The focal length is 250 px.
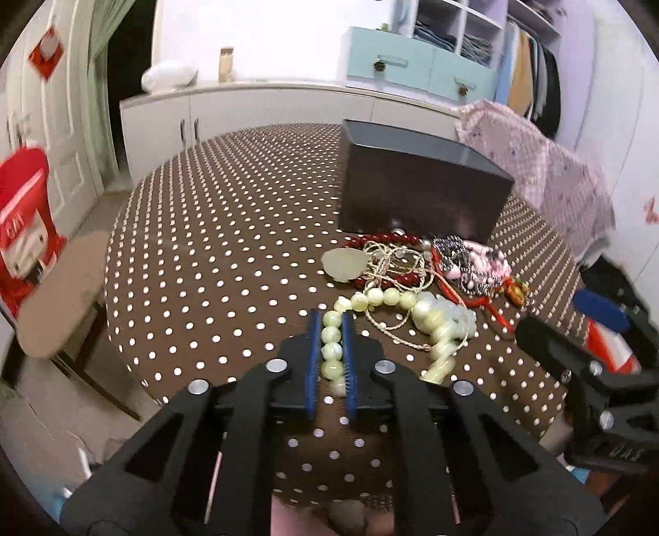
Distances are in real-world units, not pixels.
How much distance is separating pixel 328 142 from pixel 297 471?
39.1 centimetres

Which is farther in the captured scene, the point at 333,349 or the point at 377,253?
the point at 377,253

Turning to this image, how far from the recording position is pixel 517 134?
2.157 ft

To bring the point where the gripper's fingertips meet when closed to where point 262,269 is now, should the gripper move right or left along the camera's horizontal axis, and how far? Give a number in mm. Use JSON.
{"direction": "left", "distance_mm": 41}

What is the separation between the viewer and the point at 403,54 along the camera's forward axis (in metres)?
0.80

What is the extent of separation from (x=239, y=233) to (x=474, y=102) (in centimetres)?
126.9

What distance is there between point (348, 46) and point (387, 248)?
1.06m

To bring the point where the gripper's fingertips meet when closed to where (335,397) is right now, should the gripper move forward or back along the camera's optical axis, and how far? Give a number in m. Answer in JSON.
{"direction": "back", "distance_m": 0.034}

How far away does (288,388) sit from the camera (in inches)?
2.72

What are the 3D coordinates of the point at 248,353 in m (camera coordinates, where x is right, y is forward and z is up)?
(-0.038, 0.107, -0.046)

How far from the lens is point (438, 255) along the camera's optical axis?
166 millimetres

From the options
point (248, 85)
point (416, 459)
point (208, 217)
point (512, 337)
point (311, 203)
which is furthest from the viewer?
point (248, 85)

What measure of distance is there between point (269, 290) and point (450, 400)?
0.349 ft

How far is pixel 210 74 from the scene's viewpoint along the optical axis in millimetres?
1051

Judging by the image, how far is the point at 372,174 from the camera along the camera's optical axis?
162 mm

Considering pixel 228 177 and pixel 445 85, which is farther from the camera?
pixel 445 85

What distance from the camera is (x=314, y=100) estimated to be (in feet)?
2.79

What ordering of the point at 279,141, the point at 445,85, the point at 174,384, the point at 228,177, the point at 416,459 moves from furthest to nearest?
the point at 445,85 → the point at 279,141 → the point at 228,177 → the point at 174,384 → the point at 416,459

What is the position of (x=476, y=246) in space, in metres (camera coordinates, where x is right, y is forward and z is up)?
(0.118, 0.183, 0.006)

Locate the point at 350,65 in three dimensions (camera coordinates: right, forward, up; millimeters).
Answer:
(79, 831, 771)

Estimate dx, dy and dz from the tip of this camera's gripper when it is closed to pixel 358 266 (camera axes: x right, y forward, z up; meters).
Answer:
(0.016, 0.015, 0.028)

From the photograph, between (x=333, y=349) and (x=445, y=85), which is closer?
(x=333, y=349)

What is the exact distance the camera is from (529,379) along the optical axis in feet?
0.34

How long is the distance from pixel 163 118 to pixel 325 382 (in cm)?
118.2

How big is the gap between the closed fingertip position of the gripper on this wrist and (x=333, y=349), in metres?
0.03

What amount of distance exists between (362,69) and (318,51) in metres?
0.42

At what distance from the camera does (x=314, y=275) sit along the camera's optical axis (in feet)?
0.49
